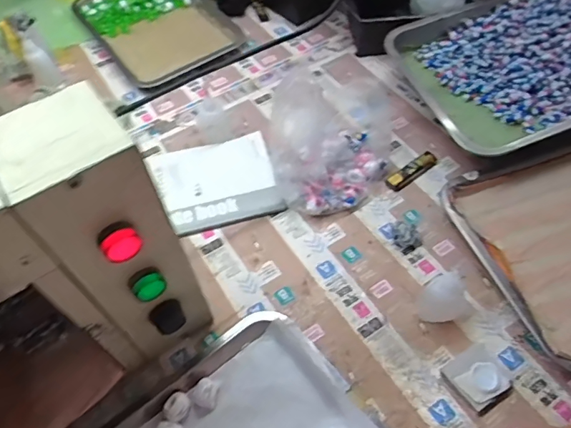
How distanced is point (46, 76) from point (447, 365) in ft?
2.310

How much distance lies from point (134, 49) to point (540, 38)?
0.635 metres

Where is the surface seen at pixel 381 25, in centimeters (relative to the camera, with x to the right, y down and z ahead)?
(13.8, -27.3, 67.7)

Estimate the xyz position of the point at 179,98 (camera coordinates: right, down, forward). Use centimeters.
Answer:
(-16.3, -17.8, 72.0)

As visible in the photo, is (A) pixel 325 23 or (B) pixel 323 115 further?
(A) pixel 325 23

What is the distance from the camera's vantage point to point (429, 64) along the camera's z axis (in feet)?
2.181

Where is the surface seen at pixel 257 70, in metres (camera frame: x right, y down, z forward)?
(-0.044, -0.231, 0.753)

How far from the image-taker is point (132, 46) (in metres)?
0.812

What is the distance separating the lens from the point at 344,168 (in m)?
0.602

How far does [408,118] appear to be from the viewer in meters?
0.669

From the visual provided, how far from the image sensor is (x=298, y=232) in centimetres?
58.1

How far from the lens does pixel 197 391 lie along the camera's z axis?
1.512ft

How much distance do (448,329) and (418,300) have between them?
0.141 ft

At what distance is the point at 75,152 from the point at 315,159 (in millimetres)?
354

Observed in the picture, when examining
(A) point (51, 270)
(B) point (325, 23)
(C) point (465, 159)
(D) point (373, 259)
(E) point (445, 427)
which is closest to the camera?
(A) point (51, 270)

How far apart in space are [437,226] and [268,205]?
20.9 centimetres

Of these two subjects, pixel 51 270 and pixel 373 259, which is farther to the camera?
pixel 373 259

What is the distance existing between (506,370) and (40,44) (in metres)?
0.765

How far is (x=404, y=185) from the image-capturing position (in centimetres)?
60.2

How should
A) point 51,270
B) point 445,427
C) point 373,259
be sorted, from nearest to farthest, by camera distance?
point 51,270 → point 445,427 → point 373,259

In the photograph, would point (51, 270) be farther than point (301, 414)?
No

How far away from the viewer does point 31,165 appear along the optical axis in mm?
286

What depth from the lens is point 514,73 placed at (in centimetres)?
63.0
